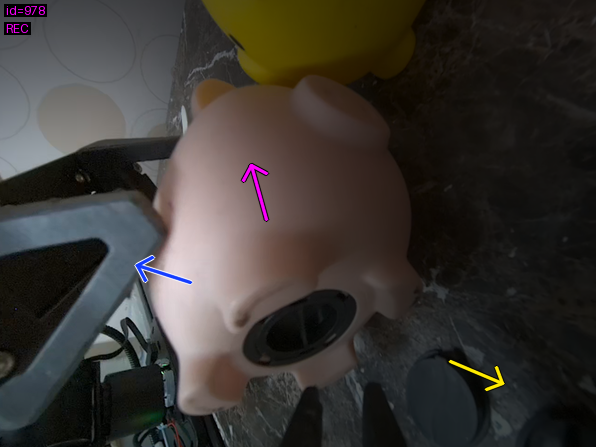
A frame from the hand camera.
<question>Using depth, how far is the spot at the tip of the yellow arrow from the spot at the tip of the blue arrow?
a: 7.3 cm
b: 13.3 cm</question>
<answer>b</answer>
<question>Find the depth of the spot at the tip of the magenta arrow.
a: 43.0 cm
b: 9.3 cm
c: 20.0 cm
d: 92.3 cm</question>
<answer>b</answer>
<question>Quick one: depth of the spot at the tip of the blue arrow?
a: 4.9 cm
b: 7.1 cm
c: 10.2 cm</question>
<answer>c</answer>
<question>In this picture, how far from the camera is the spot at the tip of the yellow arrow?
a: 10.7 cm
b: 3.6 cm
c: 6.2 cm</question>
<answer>a</answer>
